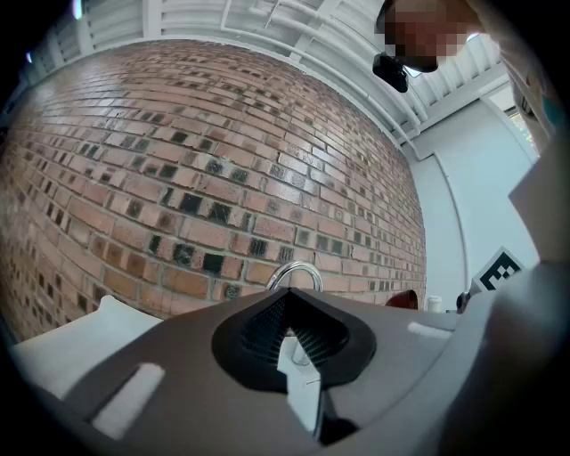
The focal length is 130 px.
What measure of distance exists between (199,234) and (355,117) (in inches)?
50.01

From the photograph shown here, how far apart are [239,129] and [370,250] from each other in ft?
2.277

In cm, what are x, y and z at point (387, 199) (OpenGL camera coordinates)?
(61.8, 16.6, -69.1)

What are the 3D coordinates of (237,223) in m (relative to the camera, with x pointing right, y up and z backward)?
(-0.122, 0.008, -0.327)

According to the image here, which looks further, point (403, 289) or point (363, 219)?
point (403, 289)

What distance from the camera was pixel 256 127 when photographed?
40.7cm

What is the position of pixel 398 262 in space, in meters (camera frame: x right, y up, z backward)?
(0.649, -0.207, -0.626)

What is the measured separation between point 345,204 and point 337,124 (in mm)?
521

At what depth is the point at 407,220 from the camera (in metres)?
0.788

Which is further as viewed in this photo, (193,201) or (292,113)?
(292,113)

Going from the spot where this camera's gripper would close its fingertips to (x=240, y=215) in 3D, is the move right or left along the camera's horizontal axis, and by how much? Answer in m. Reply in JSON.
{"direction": "left", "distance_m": 0.125}

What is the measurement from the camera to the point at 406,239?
726 mm

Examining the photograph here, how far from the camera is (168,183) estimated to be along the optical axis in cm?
27.0

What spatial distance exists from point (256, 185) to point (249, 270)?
0.755 ft

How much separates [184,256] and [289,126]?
57.7 cm

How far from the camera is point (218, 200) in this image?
318mm

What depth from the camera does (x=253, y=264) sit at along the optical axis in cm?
32.5

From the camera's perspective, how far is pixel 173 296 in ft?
0.760

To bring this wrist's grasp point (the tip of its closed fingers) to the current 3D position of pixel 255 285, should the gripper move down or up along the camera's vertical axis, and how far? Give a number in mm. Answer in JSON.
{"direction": "down", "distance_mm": 95}

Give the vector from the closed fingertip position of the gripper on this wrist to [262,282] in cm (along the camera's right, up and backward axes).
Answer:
(-6.7, -9.0, -21.4)

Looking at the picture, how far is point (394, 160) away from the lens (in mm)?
945

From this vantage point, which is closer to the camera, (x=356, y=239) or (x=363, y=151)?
(x=356, y=239)

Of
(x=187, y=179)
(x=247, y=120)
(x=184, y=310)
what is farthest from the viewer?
(x=247, y=120)

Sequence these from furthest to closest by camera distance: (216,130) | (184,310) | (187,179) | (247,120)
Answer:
1. (247,120)
2. (216,130)
3. (187,179)
4. (184,310)

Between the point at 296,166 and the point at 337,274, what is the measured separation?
1.294ft

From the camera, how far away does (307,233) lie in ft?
1.330

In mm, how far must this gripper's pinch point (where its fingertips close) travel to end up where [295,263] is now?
165
